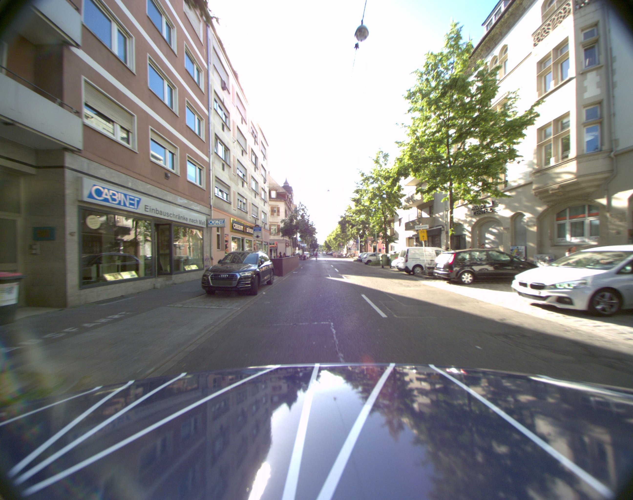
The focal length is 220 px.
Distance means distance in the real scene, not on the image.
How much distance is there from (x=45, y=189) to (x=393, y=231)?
36.3 metres

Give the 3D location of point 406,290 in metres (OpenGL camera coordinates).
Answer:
(3.79, -1.63, -9.55)

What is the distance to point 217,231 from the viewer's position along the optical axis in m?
15.8

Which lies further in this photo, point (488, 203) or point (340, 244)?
point (340, 244)

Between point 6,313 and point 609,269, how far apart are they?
559 inches

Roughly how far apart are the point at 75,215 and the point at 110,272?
16.6 feet

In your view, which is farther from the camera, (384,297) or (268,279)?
(268,279)

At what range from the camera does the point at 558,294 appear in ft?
17.4

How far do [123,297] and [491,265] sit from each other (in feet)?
47.4

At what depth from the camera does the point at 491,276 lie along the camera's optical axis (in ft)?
31.8

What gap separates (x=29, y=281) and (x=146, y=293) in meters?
3.06

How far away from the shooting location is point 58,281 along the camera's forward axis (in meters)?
5.79

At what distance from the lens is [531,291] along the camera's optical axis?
230 inches

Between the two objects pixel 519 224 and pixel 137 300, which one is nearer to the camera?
pixel 137 300

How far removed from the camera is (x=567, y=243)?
1156 centimetres

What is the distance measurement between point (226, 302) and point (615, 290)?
33.1ft

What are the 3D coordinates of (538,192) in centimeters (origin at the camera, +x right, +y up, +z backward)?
(1180, 323, -1190)

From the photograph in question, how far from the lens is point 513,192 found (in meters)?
14.1

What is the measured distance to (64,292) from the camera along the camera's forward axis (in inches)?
229

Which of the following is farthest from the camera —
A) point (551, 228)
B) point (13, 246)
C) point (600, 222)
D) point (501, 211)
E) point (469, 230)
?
point (469, 230)

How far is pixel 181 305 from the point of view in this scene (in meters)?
6.94

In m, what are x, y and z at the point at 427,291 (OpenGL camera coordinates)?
(4.63, -1.63, -9.39)

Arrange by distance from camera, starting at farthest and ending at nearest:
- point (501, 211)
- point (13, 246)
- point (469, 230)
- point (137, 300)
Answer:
point (469, 230)
point (501, 211)
point (137, 300)
point (13, 246)
